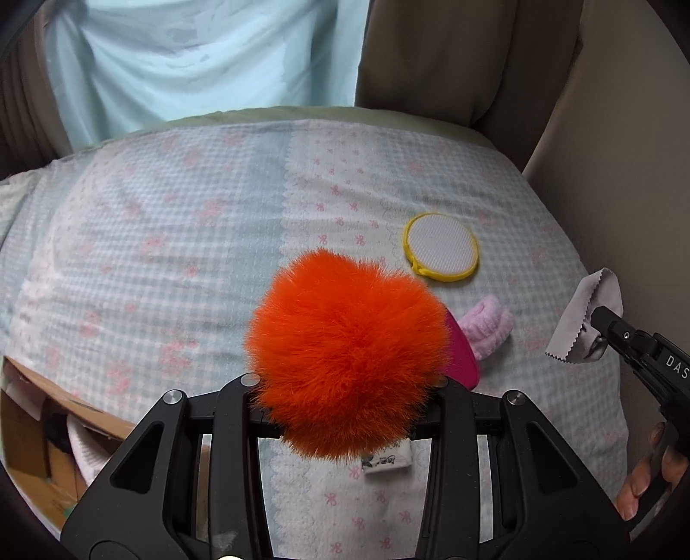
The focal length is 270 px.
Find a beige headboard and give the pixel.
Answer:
(625, 129)

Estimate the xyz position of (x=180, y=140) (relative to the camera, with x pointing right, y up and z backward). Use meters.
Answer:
(-0.360, 0.272, -0.455)

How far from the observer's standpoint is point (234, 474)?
0.041 m

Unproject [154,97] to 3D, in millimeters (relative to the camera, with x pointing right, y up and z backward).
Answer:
(-677, 594, -615)

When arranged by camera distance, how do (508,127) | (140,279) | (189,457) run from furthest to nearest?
(508,127), (140,279), (189,457)

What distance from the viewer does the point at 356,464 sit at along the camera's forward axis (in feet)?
0.664

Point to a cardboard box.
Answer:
(39, 435)

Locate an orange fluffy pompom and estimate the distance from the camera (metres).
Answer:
[345,362], 0.064 metres

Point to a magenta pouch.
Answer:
[461,358]

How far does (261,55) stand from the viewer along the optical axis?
0.605m

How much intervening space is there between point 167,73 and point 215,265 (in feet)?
2.658

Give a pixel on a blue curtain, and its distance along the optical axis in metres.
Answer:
(207, 56), 0.557 metres

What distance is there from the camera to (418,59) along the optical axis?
0.489m

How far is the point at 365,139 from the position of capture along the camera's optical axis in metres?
0.485

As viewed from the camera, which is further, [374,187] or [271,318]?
[374,187]

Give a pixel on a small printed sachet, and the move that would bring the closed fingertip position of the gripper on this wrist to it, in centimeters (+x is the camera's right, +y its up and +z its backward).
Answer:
[384, 463], offset (3.5, -14.5, -5.8)

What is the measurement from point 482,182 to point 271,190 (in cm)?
39.1

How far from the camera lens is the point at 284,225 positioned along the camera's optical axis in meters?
0.350

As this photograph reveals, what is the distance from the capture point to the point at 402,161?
456mm

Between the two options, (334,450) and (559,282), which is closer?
(334,450)

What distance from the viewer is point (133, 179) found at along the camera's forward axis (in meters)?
0.390

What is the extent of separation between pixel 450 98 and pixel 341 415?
75.0cm
